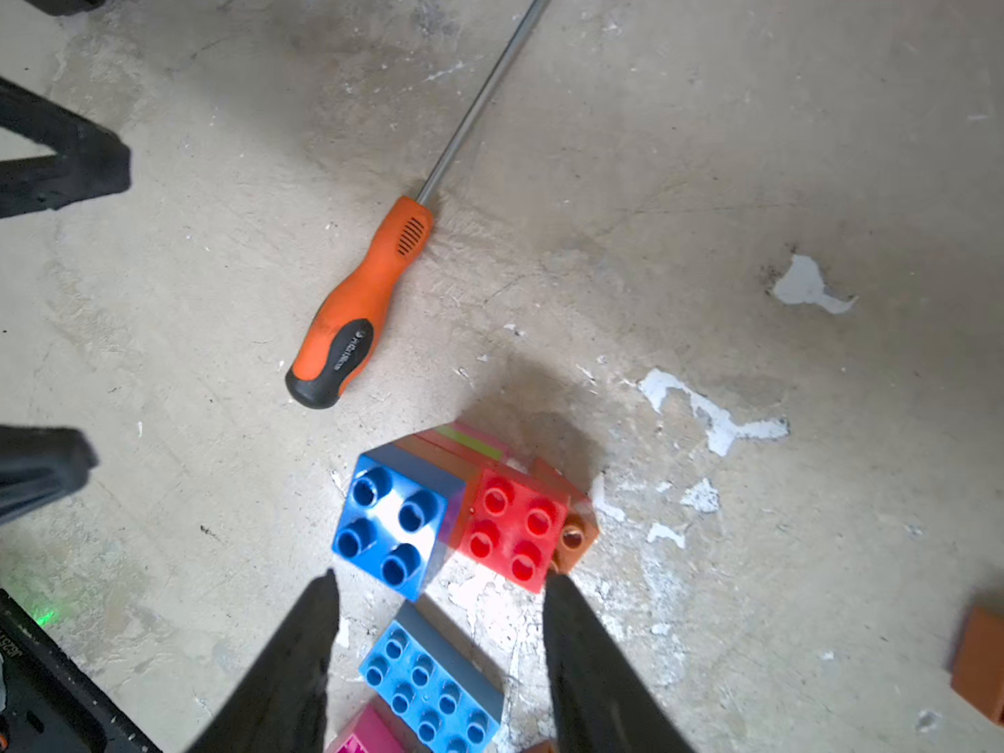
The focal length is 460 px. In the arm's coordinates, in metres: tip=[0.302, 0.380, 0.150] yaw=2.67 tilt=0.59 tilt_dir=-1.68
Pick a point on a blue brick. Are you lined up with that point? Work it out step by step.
Blue brick: at (432, 686)
Spot straight below the gripper: (487, 508)
Offset right in the image ≈ -0.032 m
Offset up in the image ≈ -0.088 m
Image right, in the arm's axes = (cos(yaw), sin(yaw)) = (cos(2.67), sin(2.67)) = (-0.891, 0.454)
Image up, in the arm's axes = (-sin(yaw), cos(yaw)) = (-0.454, -0.891)
Move = offset right · image right + offset up · image up = -0.032 · (-0.891, 0.454) + (-0.088) · (-0.454, -0.891) = (0.068, 0.064) m
Goal = tip + move = (0.302, 0.380) + (0.068, 0.064) = (0.370, 0.444) m
Distance to move = √(0.068² + 0.064²) = 0.093 m
Lined up (within 0.02 m)? 0.093 ≥ 0.02, so no
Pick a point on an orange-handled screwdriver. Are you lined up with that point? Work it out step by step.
Orange-handled screwdriver: at (344, 331)
Spot straight below the gripper: (487, 508)
Offset right in the image ≈ -0.071 m
Offset up in the image ≈ 0.065 m
Image right, in the arm's axes = (cos(yaw), sin(yaw)) = (cos(2.67), sin(2.67)) = (-0.891, 0.454)
Image up, in the arm's axes = (-sin(yaw), cos(yaw)) = (-0.454, -0.891)
Move = offset right · image right + offset up · image up = -0.071 · (-0.891, 0.454) + 0.065 · (-0.454, -0.891) = (0.034, -0.090) m
Goal = tip + move = (0.302, 0.380) + (0.034, -0.090) = (0.336, 0.290) m
Distance to move = √(0.034² + (-0.090)²) = 0.096 m
Lined up (within 0.02 m)? 0.096 ≥ 0.02, so no
